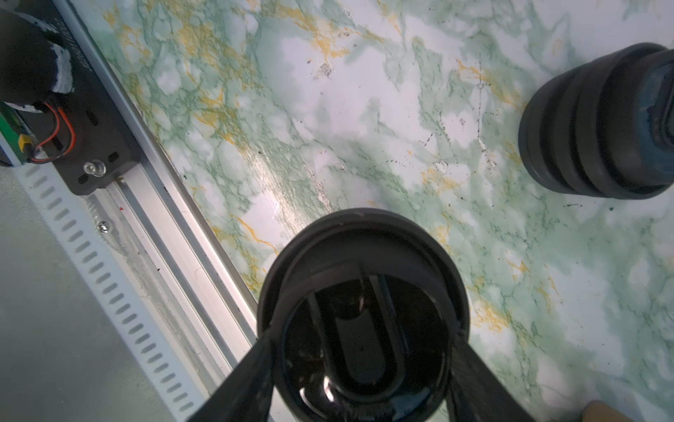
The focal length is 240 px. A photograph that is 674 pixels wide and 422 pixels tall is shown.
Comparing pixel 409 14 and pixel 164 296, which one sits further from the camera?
pixel 164 296

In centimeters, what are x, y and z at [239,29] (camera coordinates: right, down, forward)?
(-9.7, -13.6, 19.4)

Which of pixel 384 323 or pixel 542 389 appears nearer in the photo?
pixel 384 323

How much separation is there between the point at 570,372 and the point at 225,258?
0.326 metres

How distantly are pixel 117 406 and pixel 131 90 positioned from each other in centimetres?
28.8

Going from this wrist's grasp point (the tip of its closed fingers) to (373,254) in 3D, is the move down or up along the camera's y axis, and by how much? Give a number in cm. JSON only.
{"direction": "up", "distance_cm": 3.5}

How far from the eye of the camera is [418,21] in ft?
0.610

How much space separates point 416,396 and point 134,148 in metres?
0.267

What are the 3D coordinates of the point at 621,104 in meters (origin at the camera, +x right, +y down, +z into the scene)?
(0.149, -0.053, 0.131)

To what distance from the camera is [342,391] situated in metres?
0.081

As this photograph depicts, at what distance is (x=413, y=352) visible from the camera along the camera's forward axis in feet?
0.273

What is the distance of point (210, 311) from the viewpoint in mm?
223

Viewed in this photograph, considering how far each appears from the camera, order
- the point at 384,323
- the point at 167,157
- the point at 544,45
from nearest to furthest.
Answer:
1. the point at 384,323
2. the point at 544,45
3. the point at 167,157

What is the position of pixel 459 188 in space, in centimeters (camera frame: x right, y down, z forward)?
(8.7, -1.3, 19.8)

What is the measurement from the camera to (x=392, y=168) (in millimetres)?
199

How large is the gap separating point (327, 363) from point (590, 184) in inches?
7.64

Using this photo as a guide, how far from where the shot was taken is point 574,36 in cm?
18.1

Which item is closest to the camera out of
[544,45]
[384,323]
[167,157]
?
[384,323]

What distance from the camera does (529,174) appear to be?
0.194 m

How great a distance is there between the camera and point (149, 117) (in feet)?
0.673

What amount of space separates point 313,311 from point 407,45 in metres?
0.196

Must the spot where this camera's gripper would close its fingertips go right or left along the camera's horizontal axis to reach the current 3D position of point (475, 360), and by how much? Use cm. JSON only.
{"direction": "right", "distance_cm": 3.9}

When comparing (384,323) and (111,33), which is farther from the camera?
(111,33)

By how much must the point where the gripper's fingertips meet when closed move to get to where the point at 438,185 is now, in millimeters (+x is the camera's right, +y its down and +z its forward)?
(71, -66, 105)

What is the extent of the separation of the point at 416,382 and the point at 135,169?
26.9 cm

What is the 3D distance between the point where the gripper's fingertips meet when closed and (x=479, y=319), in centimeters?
16.6

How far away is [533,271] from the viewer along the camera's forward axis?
0.202m
